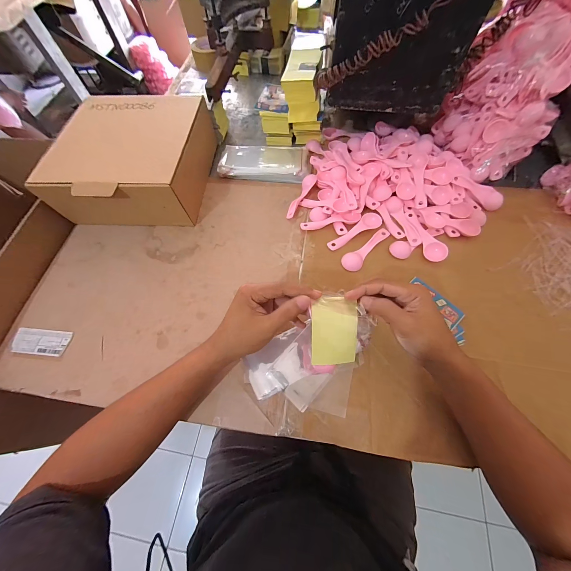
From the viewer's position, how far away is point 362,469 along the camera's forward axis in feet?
1.52

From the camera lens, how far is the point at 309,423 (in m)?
0.34

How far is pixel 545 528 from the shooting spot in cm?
25.7

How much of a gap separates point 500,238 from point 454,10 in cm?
34.2

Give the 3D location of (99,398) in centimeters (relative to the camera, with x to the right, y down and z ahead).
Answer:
(-27.3, 16.6, 35.3)

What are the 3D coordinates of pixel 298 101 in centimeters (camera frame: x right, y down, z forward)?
(2.5, -36.1, 47.2)

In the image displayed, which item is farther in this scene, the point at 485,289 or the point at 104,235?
the point at 104,235

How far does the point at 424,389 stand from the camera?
0.34 meters

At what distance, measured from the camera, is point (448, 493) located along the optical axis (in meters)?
0.57

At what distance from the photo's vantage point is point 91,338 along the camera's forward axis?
1.276 feet

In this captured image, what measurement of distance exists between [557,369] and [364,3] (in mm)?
590

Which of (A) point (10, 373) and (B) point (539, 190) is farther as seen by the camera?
(B) point (539, 190)

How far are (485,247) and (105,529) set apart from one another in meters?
0.67

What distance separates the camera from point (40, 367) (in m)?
0.37

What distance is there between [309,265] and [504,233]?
354mm

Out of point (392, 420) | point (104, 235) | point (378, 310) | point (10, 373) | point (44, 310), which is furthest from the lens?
point (104, 235)

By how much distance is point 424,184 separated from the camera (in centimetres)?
44.9

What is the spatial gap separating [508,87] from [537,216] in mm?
230

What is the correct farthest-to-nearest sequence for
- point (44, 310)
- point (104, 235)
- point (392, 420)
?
point (104, 235)
point (44, 310)
point (392, 420)

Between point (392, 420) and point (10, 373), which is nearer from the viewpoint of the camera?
point (392, 420)

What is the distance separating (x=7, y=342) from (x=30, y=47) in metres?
2.21

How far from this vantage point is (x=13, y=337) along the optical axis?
391 mm

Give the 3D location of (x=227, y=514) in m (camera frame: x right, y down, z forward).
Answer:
(-0.097, 0.384, 0.404)
